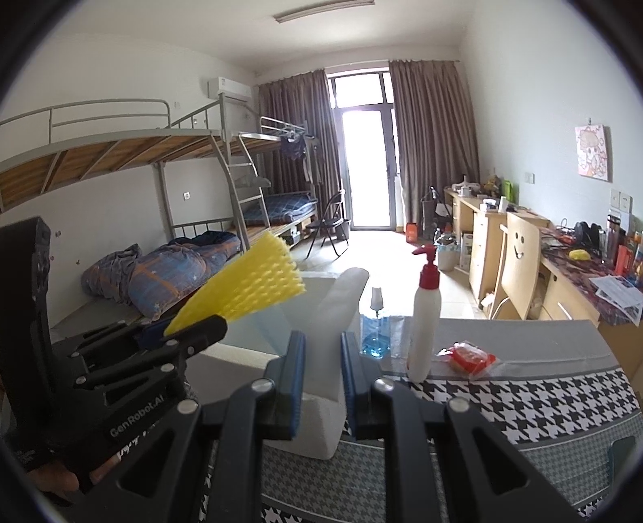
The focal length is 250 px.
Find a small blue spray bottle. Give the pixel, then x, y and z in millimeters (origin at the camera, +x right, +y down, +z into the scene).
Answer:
(376, 331), at (85, 108, 367)

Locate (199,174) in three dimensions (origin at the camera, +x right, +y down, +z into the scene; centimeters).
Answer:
(-150.1, -109.5, 268.0)

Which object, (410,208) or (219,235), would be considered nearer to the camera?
(219,235)

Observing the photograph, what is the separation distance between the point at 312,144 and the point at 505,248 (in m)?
3.020

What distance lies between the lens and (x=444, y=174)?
3126 mm

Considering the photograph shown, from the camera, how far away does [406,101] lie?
9.488 ft

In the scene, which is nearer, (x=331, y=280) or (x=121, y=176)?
(x=331, y=280)

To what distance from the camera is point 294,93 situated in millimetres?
3311

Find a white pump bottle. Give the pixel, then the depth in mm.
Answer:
[427,319], 283 mm

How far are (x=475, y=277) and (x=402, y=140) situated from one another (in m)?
2.337

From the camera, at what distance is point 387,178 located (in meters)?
3.574

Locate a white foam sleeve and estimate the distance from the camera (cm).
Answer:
(342, 299), 14.3 cm

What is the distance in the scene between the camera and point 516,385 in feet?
0.827

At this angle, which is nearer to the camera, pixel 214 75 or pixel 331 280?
pixel 331 280

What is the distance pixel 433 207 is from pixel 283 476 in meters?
3.225

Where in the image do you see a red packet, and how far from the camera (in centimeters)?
(469, 357), 31.1 centimeters

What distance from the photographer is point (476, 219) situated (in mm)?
1682

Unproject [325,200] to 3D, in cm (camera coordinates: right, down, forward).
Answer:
(6.2, -94.4, 376.2)

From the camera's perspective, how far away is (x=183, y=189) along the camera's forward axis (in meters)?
2.465

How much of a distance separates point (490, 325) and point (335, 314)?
0.432 m

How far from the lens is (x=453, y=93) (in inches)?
102.46

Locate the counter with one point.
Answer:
[544,404]
